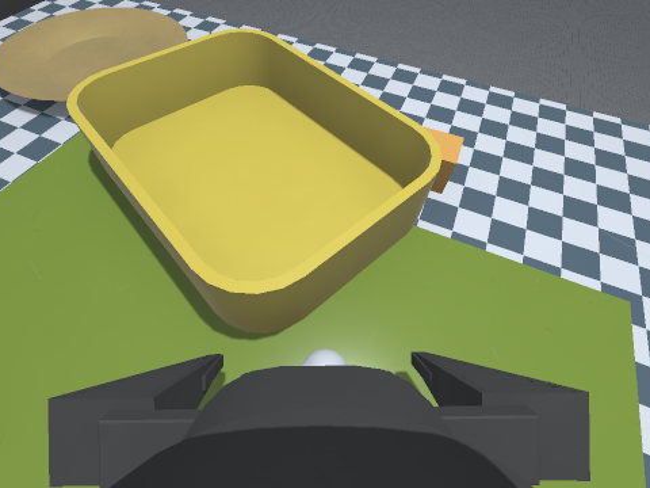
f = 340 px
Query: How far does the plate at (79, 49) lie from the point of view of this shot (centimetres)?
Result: 32.6 centimeters
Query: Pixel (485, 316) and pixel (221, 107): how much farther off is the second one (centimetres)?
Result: 9.0 centimeters
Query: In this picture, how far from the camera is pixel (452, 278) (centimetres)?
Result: 20.3 centimeters
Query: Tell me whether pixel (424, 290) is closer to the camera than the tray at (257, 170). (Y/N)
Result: Y
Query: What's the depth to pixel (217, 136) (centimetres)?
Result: 26.0 centimeters
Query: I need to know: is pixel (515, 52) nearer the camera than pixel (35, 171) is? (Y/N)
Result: N
